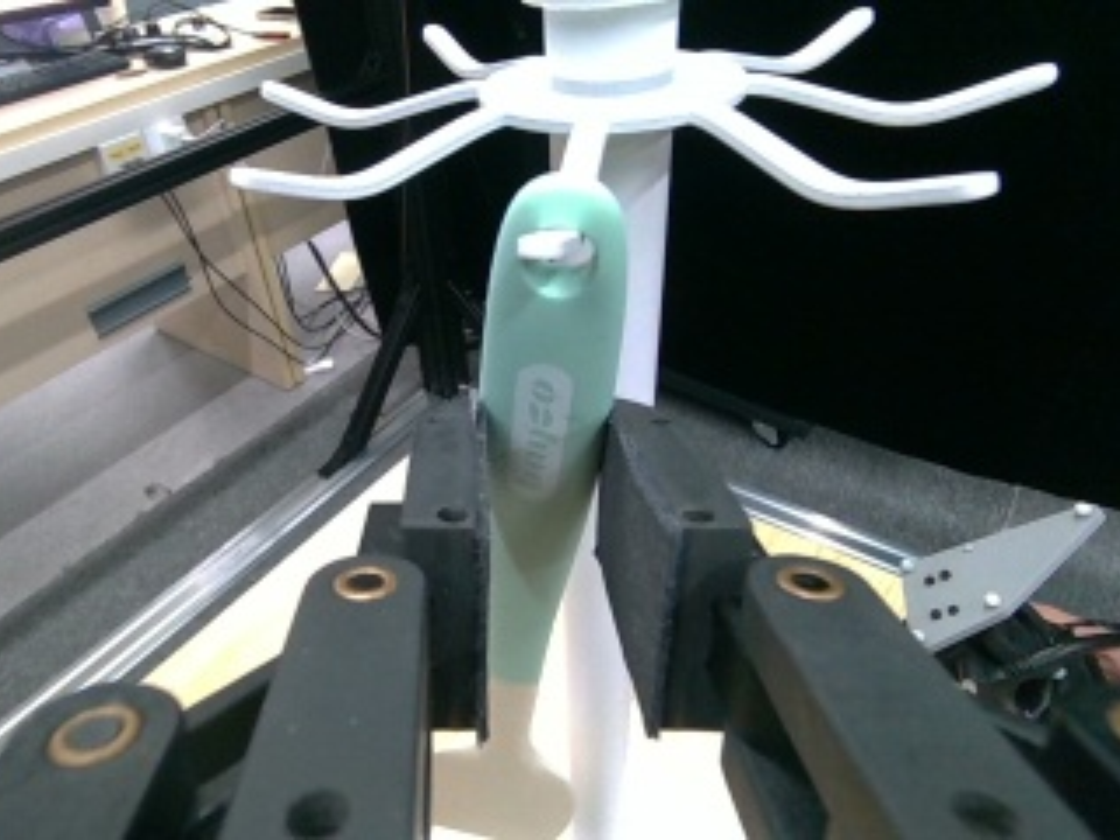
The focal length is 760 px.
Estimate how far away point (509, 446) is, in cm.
11.0
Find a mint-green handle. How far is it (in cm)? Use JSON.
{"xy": [554, 306], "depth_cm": 9.1}
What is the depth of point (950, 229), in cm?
105.1
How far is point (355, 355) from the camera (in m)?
1.894
